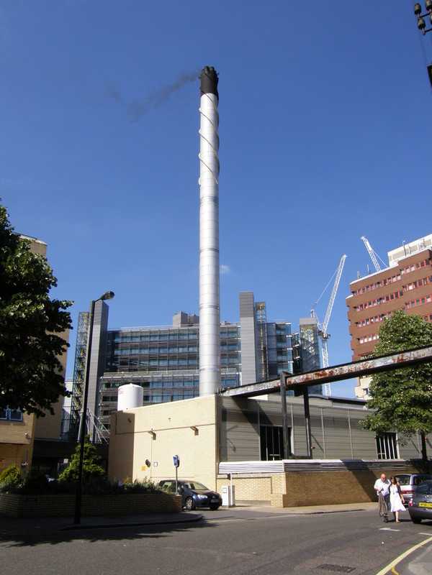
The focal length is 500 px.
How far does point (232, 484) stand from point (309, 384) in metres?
7.97

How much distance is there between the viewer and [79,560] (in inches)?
414

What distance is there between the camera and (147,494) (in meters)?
22.4

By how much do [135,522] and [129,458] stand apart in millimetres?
25837

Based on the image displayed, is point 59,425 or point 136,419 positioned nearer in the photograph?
point 136,419

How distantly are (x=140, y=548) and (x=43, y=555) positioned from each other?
236 cm

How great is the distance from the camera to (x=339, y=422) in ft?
134

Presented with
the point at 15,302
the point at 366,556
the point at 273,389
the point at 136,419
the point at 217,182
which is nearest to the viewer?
the point at 366,556

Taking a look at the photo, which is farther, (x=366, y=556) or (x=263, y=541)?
(x=263, y=541)

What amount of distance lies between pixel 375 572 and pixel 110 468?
3923 cm

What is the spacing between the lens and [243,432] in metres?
35.8

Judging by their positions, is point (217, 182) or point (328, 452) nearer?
point (328, 452)

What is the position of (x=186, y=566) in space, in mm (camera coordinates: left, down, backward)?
(586, 5474, -9875)

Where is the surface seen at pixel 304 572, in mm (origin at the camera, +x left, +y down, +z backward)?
(-1654, 5309, -9359)

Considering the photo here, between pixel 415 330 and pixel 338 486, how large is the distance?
12.8 meters

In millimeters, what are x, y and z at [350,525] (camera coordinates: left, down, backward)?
(-4644, 8255, -17406)

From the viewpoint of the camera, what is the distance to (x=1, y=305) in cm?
1570

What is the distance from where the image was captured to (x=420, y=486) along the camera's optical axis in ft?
58.8

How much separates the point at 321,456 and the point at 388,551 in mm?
27729

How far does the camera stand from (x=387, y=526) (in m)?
17.1

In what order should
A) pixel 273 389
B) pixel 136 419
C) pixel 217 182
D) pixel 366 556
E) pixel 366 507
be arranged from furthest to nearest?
pixel 217 182, pixel 136 419, pixel 273 389, pixel 366 507, pixel 366 556

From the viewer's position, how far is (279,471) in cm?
2872

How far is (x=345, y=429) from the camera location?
4128cm
